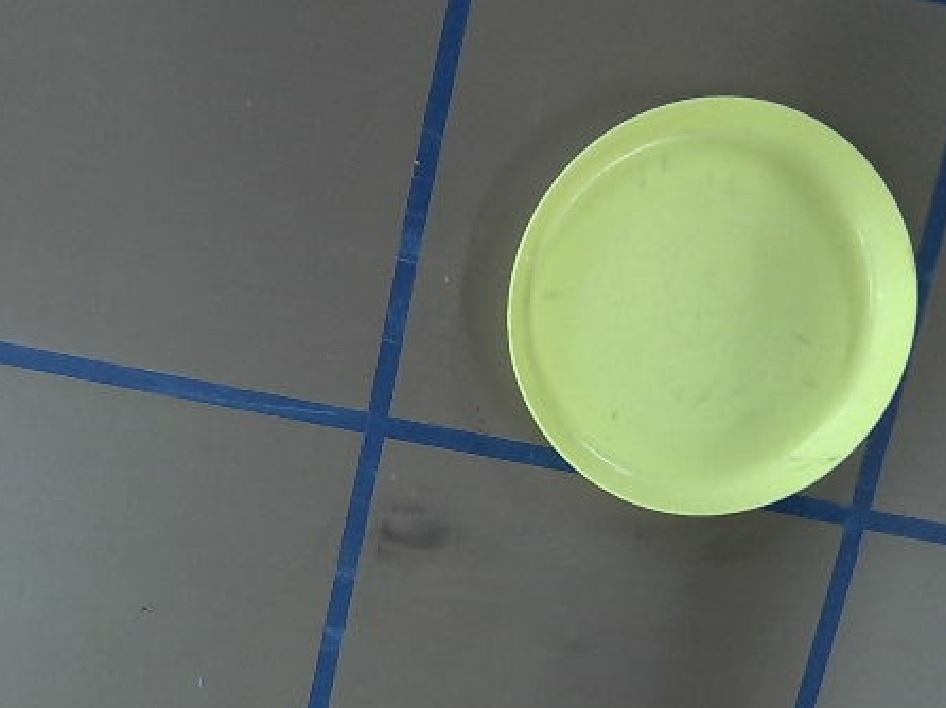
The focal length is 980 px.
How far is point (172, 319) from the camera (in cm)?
45.5
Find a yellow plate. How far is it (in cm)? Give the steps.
Location: (713, 293)
Edges: (711, 98), (711, 514)
Size in the image = 514 − 98 = 416 px
Physical size ≈ 18.5 cm
Distance from the camera = focal length × physical size ÷ size in the image = 980 × 18.5 ÷ 416 = 43.6 cm
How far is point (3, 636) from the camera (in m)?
0.478
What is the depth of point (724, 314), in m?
0.454
